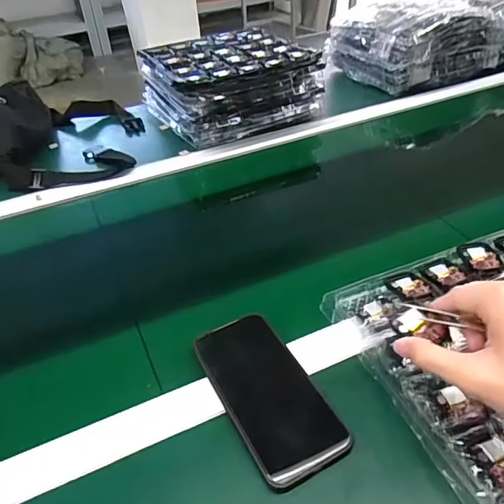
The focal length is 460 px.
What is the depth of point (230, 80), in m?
0.846
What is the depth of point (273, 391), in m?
0.401
